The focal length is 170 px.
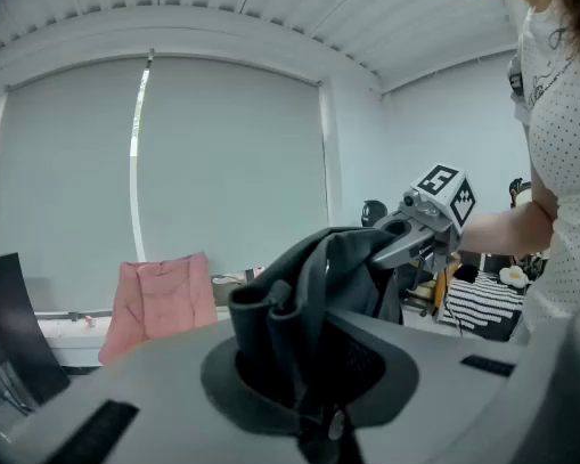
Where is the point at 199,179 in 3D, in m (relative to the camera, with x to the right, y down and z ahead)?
(-0.706, -0.402, 1.233)

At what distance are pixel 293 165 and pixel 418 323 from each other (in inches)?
76.39

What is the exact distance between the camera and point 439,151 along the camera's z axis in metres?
1.49

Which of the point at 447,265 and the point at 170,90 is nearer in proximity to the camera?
the point at 447,265

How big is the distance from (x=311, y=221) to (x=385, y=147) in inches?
57.99

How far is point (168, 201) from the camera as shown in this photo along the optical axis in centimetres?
114.5

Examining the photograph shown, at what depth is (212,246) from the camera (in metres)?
1.33

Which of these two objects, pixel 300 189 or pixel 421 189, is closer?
pixel 421 189

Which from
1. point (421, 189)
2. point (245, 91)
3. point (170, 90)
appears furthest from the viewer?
point (245, 91)

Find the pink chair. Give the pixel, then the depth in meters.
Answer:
(157, 302), 0.973 meters

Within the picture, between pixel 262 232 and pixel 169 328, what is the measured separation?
101.7 centimetres

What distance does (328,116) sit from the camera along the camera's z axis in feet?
5.23

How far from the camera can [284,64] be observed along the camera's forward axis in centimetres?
129.7

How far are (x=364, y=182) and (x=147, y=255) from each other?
214.8cm

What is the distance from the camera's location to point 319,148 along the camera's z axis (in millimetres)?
1704

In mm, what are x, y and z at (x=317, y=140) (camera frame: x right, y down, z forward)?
(284, -975, 1676)

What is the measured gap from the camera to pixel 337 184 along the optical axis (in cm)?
166.1

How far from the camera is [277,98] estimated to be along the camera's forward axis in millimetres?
1419
